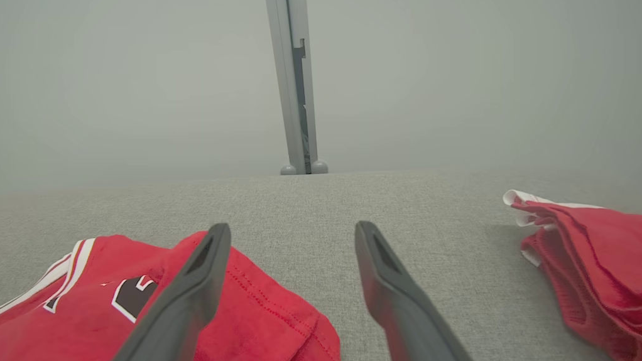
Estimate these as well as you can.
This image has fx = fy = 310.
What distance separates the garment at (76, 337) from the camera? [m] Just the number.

0.169

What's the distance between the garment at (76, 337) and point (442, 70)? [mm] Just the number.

681

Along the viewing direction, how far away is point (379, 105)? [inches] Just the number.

26.6

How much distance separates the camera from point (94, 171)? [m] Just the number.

0.759

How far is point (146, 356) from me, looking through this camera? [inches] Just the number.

2.2

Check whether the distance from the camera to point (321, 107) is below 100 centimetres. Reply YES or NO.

YES

